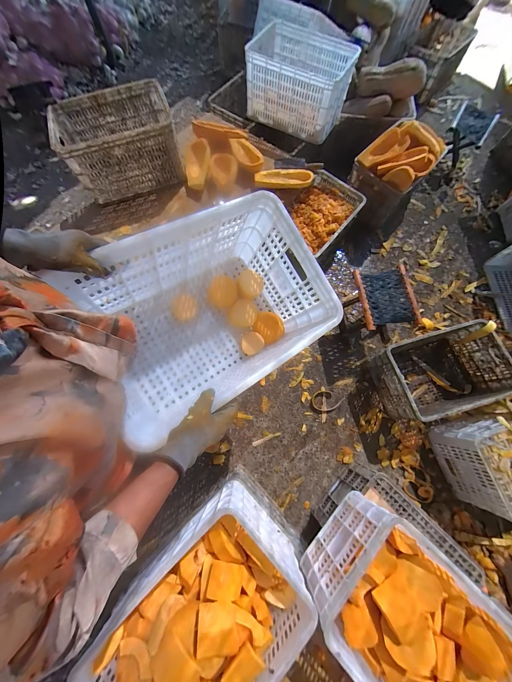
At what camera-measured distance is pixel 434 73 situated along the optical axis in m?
1.67

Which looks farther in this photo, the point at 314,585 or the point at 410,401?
the point at 410,401

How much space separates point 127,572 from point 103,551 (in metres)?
1.09

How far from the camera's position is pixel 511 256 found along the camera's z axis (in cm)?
141.0

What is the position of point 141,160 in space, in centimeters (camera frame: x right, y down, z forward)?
(-53.1, -83.7, 110.1)

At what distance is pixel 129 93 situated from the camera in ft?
3.42

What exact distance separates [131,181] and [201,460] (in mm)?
1415

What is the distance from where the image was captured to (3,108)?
1.58m

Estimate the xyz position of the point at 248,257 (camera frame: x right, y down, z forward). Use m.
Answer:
(-0.026, -0.272, 0.775)

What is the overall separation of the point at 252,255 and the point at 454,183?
180.5cm

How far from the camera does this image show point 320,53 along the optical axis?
105.4 cm

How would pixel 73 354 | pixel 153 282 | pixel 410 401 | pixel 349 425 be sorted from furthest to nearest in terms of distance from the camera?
1. pixel 349 425
2. pixel 410 401
3. pixel 153 282
4. pixel 73 354

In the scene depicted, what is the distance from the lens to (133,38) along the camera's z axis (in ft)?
5.51

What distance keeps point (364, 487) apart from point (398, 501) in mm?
125

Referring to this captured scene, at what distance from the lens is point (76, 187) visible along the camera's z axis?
1.50 m

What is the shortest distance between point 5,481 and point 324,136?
5.594ft

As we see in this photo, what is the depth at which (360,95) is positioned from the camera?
1328mm

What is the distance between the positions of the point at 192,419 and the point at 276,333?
0.43 meters

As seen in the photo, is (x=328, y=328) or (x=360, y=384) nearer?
(x=328, y=328)

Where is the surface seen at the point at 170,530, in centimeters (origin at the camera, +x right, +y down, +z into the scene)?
(-39.5, 87.6, 110.1)

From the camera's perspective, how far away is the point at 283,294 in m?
0.72

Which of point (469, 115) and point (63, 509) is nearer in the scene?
point (63, 509)

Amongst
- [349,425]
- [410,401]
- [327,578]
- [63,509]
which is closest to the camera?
[63,509]
